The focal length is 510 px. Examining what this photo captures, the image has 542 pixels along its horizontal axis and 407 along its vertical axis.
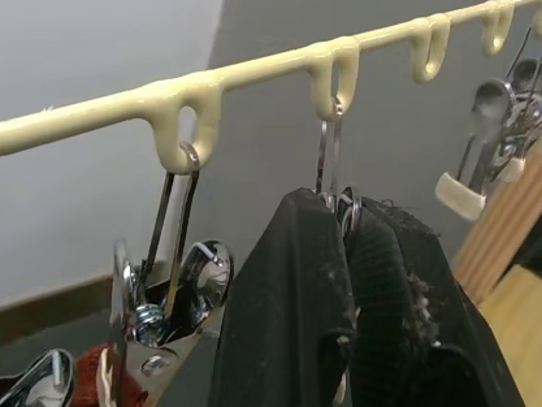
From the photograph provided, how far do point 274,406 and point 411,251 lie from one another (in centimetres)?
3.1

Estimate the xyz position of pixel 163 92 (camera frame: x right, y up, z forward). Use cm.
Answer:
(-2.0, 2.0, 9.5)

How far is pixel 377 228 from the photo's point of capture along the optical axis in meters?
0.085

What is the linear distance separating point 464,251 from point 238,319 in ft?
1.752

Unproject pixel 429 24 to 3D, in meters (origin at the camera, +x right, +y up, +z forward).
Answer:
(0.043, 0.048, 0.133)

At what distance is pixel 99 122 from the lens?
0.298 ft

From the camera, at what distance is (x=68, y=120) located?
0.088 m

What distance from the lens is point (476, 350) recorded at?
0.063m

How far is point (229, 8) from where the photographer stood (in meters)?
0.876

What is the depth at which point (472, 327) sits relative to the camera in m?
0.066

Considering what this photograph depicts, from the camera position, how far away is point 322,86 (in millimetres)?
113

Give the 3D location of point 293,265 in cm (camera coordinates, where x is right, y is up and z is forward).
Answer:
(0.3, -0.9, 7.1)

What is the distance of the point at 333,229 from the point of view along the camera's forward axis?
3.11 inches

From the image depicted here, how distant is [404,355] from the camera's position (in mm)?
65

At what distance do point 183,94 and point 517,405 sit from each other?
74mm
